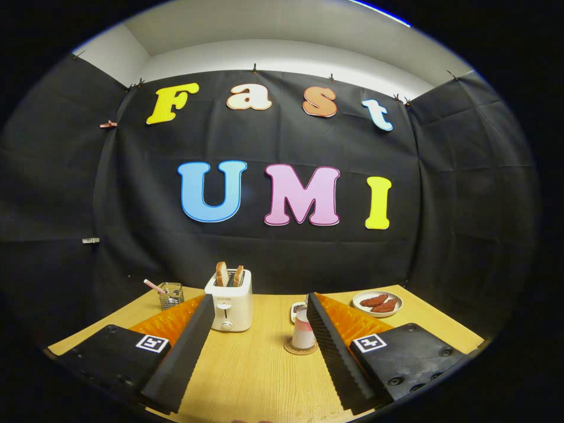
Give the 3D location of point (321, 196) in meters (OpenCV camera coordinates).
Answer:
(0.177, -0.079, 0.844)

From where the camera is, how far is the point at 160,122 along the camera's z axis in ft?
2.351

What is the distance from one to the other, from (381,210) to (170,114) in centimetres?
121.4

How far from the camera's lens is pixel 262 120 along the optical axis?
0.811 m

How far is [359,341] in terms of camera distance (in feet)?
0.212

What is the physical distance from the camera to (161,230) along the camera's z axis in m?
0.706

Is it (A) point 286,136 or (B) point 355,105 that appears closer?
(A) point 286,136

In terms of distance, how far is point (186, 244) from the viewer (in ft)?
2.389

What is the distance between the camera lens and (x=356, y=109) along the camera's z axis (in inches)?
36.35

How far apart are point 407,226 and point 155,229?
1.303 meters

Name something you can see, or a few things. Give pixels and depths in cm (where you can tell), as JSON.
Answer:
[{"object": "table", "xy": [248, 377]}, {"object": "toaster", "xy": [229, 300], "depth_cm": 42.0}, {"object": "coaster", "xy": [297, 351], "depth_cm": 34.8}]

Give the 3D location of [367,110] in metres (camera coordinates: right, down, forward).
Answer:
(0.535, -0.705, 0.942)

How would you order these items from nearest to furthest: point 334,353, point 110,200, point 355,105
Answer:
point 334,353 < point 110,200 < point 355,105

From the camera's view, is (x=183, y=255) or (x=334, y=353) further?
(x=183, y=255)

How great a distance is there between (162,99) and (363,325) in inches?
47.45

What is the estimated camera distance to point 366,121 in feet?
3.050

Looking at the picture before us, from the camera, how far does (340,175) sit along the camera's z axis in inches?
34.35

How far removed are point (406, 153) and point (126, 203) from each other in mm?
1574
